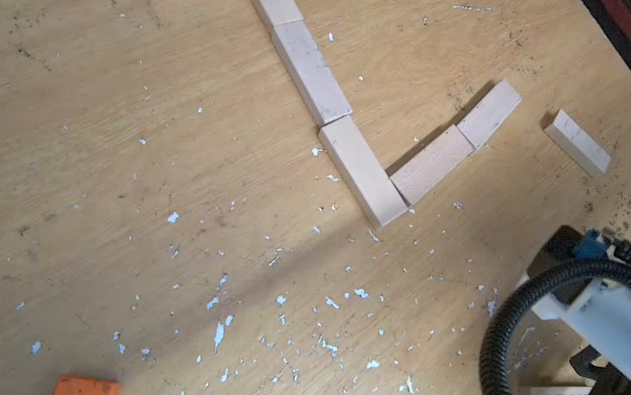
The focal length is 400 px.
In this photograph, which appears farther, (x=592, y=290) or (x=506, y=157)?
(x=506, y=157)

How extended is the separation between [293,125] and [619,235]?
0.355 metres

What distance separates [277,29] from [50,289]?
9.57 inches

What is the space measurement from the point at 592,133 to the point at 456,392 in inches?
12.82

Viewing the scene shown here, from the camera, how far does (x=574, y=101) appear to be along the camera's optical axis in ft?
1.437

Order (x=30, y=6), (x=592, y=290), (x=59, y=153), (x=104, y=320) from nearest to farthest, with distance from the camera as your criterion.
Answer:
(x=592, y=290)
(x=104, y=320)
(x=59, y=153)
(x=30, y=6)

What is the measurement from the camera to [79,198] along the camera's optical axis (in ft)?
0.907

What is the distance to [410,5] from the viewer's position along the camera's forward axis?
0.418m

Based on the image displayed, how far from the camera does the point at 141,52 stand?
32.4 cm

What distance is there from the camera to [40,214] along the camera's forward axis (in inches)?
10.56

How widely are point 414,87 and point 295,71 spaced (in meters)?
0.120

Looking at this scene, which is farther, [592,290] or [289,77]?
[289,77]

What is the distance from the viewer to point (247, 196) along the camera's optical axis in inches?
11.98

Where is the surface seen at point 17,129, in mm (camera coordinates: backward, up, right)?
(-283, 40, -192)

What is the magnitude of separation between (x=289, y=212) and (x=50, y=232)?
153 mm

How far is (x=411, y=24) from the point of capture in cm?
40.9

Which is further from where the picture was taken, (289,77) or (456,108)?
(456,108)

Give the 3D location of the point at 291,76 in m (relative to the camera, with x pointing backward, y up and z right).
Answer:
(-0.347, 0.095, -0.018)

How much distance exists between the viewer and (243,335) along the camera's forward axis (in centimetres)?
26.9

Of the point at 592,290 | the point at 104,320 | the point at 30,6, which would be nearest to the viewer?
the point at 592,290

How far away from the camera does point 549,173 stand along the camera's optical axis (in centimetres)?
39.1

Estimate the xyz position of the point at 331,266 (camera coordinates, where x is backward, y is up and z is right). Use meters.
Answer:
(-0.301, -0.050, 0.014)

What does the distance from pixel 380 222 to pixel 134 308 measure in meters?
0.181
